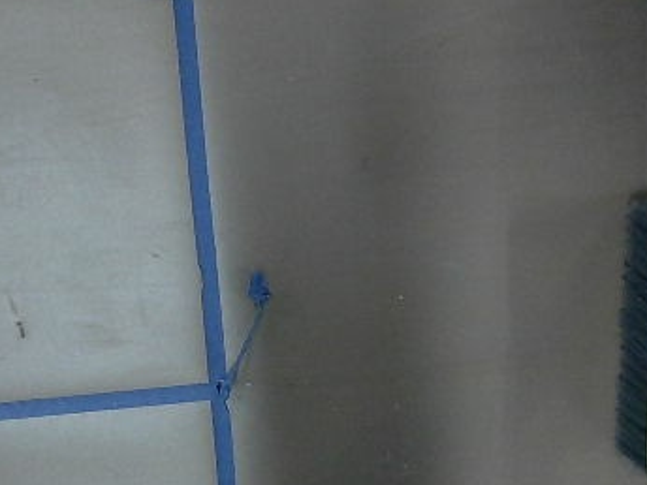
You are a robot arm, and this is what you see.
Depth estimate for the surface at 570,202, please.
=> In camera coordinates, the surface at 570,202 has a depth of 474 mm.
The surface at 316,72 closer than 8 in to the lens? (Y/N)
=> N
